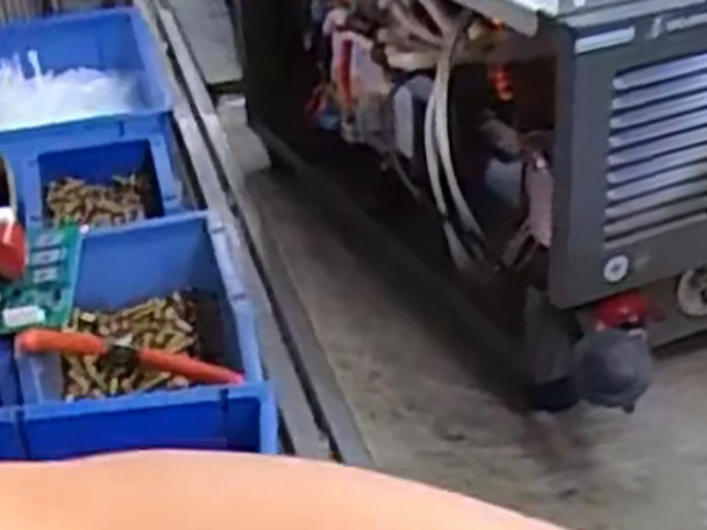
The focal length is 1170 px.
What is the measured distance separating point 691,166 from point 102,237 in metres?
0.354

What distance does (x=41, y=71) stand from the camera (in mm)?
1060

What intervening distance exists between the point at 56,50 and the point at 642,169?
2.160 feet

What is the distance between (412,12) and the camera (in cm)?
75.9

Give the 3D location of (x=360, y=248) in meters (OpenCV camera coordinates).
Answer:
(0.005, -0.012, 0.875)

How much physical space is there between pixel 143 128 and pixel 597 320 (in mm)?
394

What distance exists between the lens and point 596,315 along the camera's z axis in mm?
628

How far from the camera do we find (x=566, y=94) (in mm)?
576

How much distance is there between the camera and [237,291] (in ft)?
2.064

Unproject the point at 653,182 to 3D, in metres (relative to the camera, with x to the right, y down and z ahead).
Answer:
(0.157, -0.043, 0.620)

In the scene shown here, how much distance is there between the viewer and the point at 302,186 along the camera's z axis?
37.03 inches

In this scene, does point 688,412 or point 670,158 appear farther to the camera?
point 688,412

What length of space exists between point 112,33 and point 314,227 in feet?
1.058

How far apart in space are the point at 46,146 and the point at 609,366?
0.458 meters

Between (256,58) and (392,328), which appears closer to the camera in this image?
(392,328)

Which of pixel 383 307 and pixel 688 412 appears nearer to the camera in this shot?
pixel 688 412

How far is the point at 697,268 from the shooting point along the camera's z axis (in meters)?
0.660

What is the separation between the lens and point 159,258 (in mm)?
739

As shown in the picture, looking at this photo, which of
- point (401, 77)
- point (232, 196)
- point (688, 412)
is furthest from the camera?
point (232, 196)

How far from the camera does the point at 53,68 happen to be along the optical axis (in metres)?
1.094

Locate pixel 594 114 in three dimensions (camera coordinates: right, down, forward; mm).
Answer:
(118, -74, 579)

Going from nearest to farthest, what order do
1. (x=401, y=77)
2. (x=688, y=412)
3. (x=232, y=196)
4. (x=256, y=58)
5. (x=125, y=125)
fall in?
(x=688, y=412) → (x=401, y=77) → (x=125, y=125) → (x=232, y=196) → (x=256, y=58)

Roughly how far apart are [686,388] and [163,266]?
32.9cm
